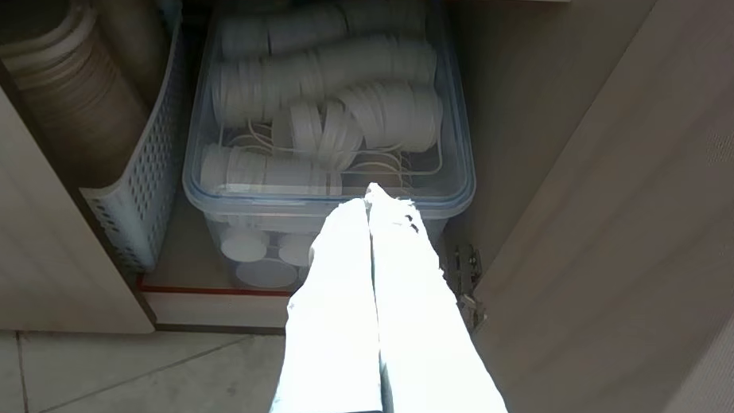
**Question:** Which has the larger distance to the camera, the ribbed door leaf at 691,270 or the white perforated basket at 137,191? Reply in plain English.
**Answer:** Looks like the white perforated basket.

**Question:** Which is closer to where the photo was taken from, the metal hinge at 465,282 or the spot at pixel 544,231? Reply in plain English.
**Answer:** The spot at pixel 544,231 is the nearer one.

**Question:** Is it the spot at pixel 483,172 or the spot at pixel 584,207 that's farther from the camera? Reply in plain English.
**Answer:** The spot at pixel 483,172 sits farther back.

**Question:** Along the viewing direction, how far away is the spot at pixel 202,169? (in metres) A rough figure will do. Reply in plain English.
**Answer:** It's 0.53 meters away.

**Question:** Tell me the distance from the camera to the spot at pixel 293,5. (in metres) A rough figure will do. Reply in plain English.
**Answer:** 0.69 meters.

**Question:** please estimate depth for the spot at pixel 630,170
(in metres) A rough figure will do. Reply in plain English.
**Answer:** About 0.32 meters.

